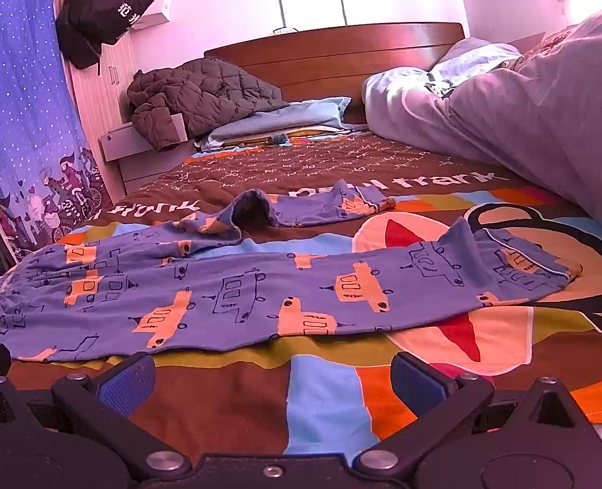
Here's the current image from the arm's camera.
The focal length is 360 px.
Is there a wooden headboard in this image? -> Yes
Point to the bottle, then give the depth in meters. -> No bottle in view, so I can't say.
